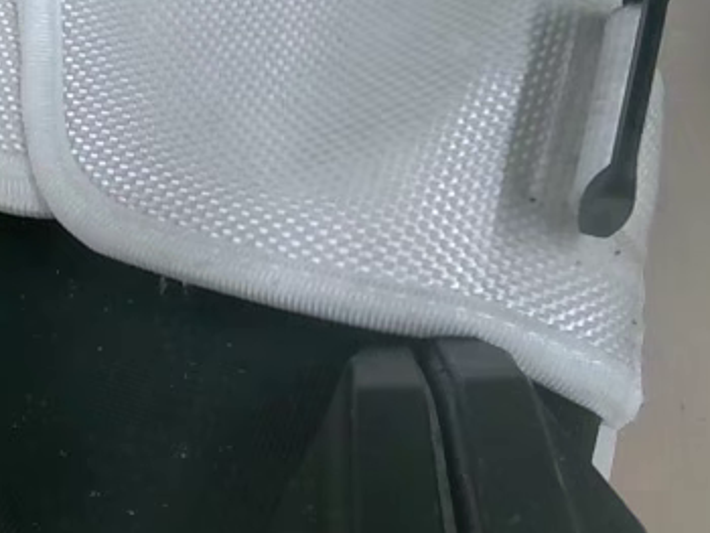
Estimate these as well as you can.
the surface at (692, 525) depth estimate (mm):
102
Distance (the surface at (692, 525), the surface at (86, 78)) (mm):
105
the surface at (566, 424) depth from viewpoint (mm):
99
